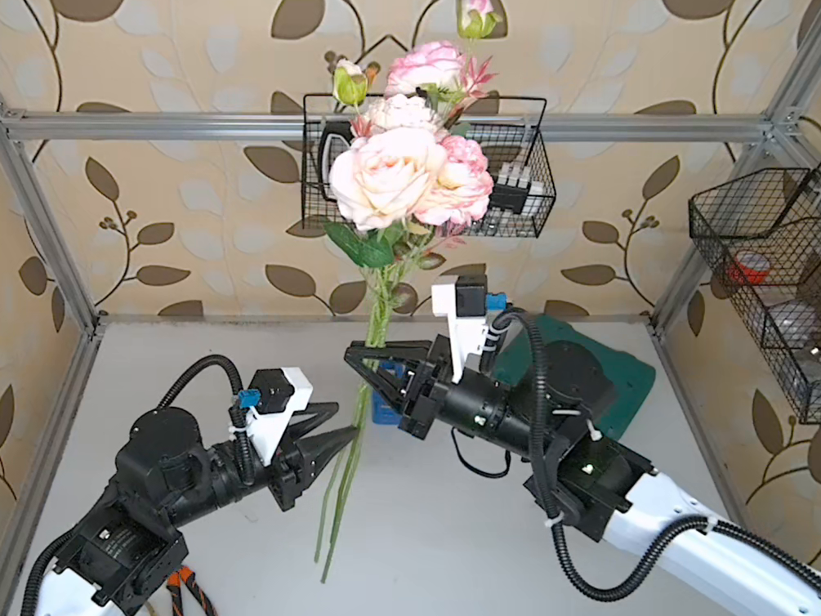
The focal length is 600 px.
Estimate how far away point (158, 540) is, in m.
0.507
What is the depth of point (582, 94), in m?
0.907
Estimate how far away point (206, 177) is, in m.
1.023
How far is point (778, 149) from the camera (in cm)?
92.4
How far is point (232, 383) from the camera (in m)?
0.527
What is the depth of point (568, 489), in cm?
50.9
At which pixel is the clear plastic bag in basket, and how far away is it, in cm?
(795, 324), 81.1 cm
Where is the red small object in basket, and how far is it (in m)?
(736, 270), 0.828 m
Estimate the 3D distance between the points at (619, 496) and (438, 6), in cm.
68.9
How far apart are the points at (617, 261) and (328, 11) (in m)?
0.692
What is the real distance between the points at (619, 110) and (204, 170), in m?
0.666
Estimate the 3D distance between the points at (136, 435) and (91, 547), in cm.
10.1
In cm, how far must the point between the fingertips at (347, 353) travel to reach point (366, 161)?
20.1
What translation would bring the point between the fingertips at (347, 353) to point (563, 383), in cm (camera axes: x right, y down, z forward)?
16.9, 2.9, -11.0
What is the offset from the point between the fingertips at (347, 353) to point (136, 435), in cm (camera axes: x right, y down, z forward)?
-17.4, 7.2, -9.7
